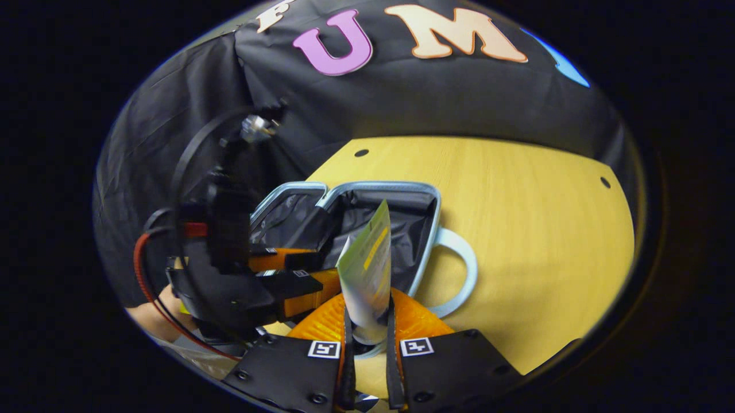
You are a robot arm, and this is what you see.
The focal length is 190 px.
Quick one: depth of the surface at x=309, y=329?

about 3.2 inches

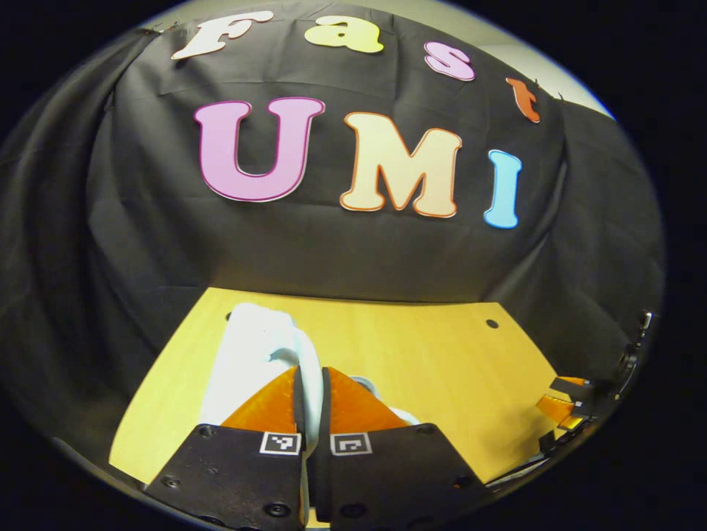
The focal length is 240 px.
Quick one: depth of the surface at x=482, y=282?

about 31.2 inches

